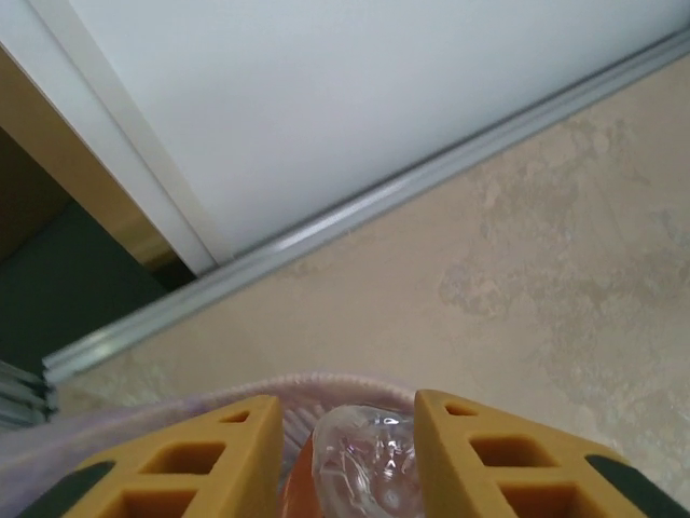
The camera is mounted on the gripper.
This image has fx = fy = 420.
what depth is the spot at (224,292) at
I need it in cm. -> 54.0 centimeters
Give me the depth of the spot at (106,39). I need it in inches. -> 14.6 inches
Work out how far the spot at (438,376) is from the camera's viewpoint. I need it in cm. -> 43.9 centimeters
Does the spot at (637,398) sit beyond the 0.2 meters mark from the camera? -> yes
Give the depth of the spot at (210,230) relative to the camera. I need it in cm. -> 59.0 centimeters
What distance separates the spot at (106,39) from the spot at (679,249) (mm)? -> 634 millimeters
